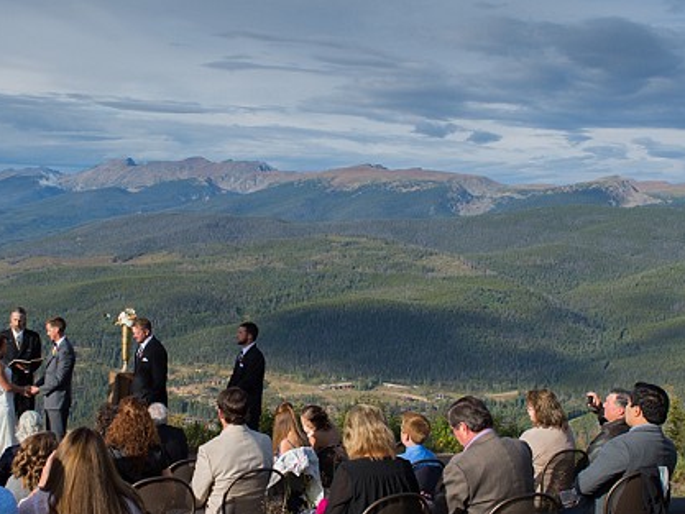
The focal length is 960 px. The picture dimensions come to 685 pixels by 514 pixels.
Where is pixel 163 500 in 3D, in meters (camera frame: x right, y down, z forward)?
(-1.02, 1.39, 5.42)

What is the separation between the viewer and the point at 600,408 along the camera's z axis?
340 inches

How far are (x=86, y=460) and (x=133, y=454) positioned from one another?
71.8 inches

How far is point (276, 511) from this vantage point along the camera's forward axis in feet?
21.9

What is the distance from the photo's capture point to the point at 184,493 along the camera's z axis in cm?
544

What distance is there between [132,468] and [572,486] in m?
2.93

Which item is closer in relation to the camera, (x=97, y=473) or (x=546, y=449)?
(x=97, y=473)

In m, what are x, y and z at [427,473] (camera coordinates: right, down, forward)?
(0.52, 1.36, 6.10)

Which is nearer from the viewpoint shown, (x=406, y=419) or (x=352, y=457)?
(x=352, y=457)

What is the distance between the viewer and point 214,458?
19.2 feet

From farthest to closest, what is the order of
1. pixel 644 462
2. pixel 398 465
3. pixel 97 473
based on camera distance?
1. pixel 644 462
2. pixel 398 465
3. pixel 97 473

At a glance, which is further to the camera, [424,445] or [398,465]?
[424,445]

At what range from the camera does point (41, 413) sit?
9.82 metres

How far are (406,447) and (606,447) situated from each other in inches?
52.2

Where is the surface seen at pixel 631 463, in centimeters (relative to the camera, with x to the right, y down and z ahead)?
(168, 122, 585)

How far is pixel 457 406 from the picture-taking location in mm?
5486

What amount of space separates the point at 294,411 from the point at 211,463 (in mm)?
1971

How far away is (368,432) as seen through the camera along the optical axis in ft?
16.3

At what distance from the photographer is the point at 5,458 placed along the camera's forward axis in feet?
22.2

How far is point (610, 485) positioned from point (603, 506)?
0.13 metres

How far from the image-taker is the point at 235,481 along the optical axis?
575 centimetres

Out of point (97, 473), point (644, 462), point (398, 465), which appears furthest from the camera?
point (644, 462)

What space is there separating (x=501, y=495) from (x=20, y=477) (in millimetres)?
2440
